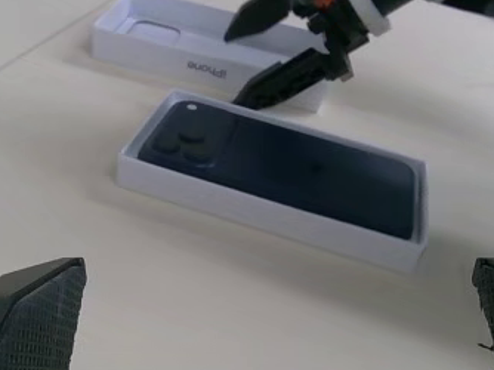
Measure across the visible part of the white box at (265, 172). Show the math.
True size ≈ 16.5 cm
Edges: (138, 133), (428, 222)
Size in pixels = √((428 − 138)² + (222 − 133)²) = 303 px
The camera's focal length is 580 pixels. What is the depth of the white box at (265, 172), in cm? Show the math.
Depth = focal length × true size ÷ size in pixels = 580 × 16.5 ÷ 303 = 31.6 cm
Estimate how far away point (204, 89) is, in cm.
41.6
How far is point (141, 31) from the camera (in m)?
0.46
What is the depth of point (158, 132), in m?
0.33
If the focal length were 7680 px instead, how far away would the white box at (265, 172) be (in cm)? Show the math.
Depth = focal length × true size ÷ size in pixels = 7680 × 16.5 ÷ 303 = 418.2 cm
